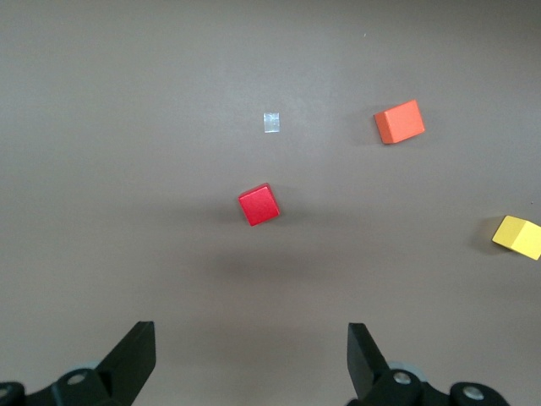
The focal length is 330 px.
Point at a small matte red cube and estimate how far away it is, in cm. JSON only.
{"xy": [258, 204], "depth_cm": 50.1}
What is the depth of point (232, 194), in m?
0.53
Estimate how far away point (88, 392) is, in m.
0.10
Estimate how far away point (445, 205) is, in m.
0.54
